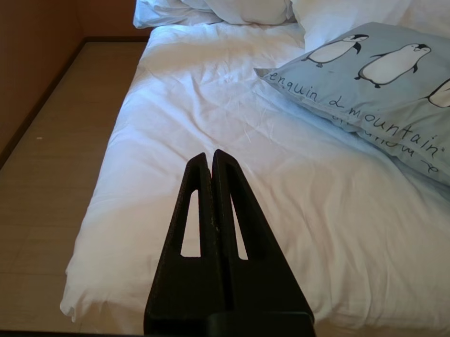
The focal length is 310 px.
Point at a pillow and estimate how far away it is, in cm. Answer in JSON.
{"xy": [392, 95], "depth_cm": 51.6}
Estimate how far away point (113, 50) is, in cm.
237.0
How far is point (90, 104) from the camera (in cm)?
183.1
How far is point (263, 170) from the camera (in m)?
0.552
